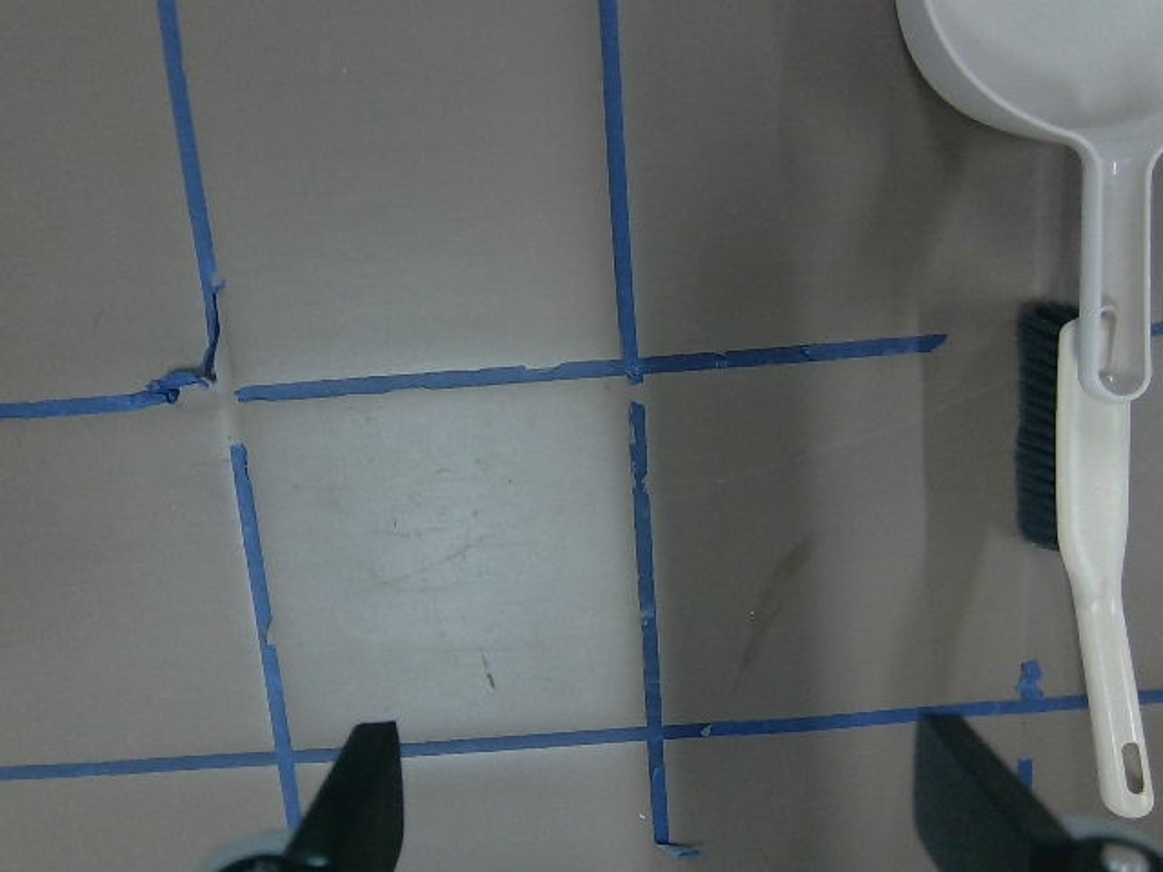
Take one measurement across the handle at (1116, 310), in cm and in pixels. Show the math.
Actual size ~ 12.4 cm
Edge pixels: (1115, 400), (1118, 148)
Apparent size = sqrt((1118 - 1115)**2 + (400 - 148)**2) = 252 px
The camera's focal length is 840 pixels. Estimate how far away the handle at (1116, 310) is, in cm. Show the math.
Depth = focal length * actual size / apparent size = 840 * 12.4 / 252 = 41.3 cm
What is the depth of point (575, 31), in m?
0.46
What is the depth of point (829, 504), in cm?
51.4
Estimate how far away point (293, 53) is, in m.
0.46
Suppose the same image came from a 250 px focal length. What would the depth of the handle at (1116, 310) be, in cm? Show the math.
Depth = focal length * actual size / apparent size = 250 * 12.4 / 252 = 12.3 cm
